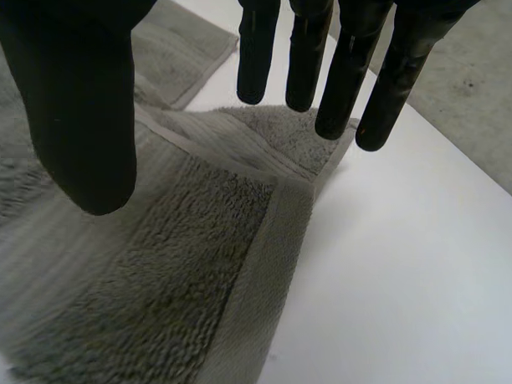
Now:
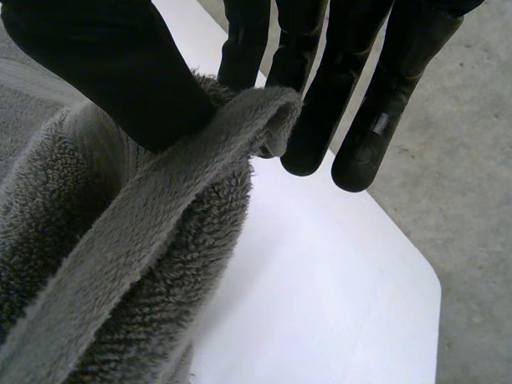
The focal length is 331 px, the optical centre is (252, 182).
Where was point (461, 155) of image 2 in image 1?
out of view
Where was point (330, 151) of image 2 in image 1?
[482, 172]
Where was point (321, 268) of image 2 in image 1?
out of view
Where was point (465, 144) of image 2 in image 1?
out of view
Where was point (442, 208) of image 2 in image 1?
out of view
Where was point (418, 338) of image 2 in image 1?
out of view
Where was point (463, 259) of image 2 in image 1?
out of view
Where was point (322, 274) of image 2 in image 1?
out of view
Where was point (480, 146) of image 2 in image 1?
out of view
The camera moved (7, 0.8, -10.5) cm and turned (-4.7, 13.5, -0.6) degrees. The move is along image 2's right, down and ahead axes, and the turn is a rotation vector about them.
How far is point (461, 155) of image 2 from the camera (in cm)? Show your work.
Match in image 1: out of view, so can't triangulate
Depth by eye ≈ 56.5 cm
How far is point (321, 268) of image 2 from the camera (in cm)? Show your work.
Match in image 1: out of view, so can't triangulate
Depth by eye ≈ 43.6 cm
